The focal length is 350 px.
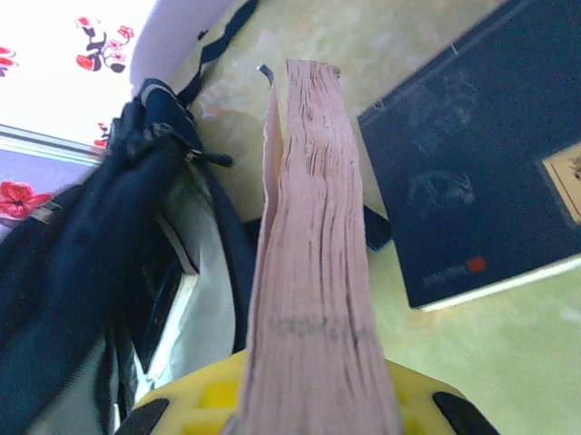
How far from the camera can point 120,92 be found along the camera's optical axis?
0.56 metres

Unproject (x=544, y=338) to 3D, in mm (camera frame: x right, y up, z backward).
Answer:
(110, -53, -153)

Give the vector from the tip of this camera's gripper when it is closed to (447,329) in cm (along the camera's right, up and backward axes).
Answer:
(7.9, -2.2, -9.2)

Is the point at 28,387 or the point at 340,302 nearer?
the point at 340,302

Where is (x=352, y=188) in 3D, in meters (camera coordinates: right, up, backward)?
(0.014, 0.007, -0.084)

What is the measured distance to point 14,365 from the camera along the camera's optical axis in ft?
0.63

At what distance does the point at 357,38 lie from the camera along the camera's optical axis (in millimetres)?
258

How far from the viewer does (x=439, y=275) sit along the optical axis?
174mm

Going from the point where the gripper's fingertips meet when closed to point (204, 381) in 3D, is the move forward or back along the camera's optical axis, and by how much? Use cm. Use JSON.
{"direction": "back", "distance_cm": 2.3}

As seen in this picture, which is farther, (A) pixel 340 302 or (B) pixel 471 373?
(B) pixel 471 373

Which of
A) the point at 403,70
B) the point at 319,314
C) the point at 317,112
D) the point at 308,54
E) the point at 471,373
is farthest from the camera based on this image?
the point at 308,54

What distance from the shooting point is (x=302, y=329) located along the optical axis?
0.207 feet

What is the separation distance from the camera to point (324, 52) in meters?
0.28

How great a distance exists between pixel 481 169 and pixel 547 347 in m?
0.08

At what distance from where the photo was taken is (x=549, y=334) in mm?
152

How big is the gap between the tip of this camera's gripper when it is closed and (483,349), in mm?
123

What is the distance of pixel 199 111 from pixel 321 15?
0.679 feet

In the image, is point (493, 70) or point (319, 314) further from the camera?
point (493, 70)

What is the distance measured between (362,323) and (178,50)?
52.0 cm

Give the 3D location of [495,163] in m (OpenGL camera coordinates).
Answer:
(0.095, 0.026, -0.165)

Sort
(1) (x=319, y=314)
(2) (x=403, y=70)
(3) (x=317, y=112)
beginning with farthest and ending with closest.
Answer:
(2) (x=403, y=70), (3) (x=317, y=112), (1) (x=319, y=314)

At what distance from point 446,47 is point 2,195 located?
73.8 centimetres

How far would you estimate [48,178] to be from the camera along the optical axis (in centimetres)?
67.4

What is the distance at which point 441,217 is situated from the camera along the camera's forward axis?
0.591 feet

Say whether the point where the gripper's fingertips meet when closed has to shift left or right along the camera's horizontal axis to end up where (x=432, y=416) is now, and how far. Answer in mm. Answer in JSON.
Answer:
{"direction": "right", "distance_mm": 21}

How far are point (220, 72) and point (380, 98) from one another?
0.829 ft

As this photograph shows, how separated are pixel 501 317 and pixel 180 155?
262mm
